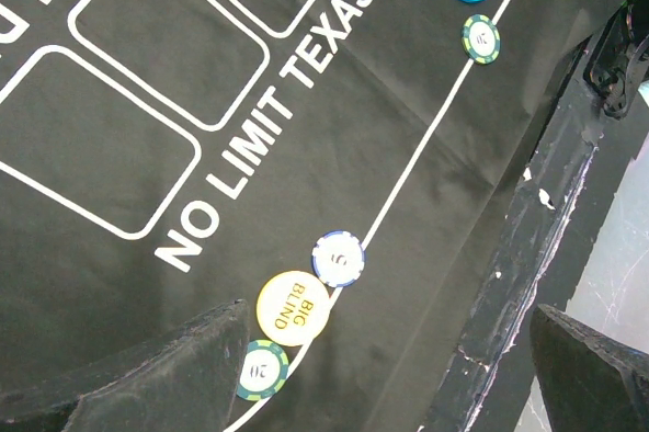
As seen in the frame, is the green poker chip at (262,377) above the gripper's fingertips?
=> No
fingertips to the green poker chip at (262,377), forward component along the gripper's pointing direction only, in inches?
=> 2.2 inches
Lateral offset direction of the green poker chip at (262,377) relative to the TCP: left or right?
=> Left
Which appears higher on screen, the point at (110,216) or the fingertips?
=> The point at (110,216)
